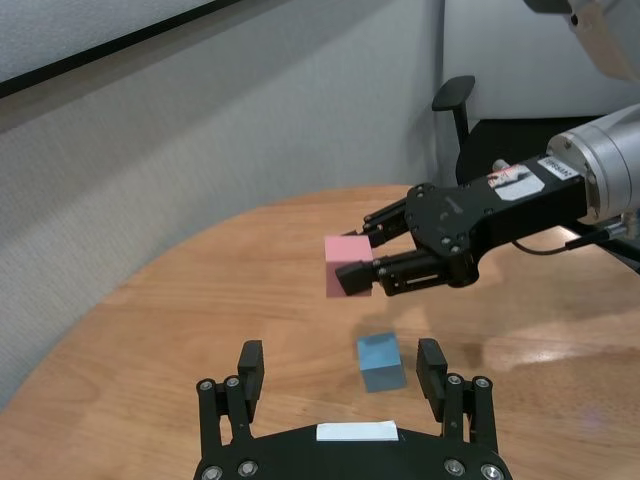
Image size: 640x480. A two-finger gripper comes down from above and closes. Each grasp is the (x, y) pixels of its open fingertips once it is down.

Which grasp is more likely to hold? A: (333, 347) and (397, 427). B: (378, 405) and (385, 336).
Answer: B

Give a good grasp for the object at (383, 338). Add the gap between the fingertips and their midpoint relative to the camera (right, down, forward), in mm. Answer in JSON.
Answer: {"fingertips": [[349, 373], [415, 362]], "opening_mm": 52, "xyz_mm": [52, 96, 304]}

